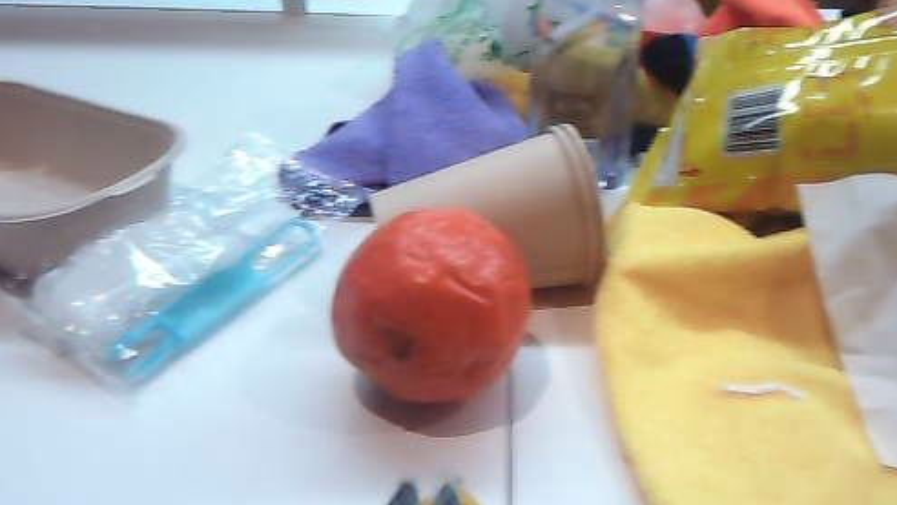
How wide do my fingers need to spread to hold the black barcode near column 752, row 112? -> about 1.0 in
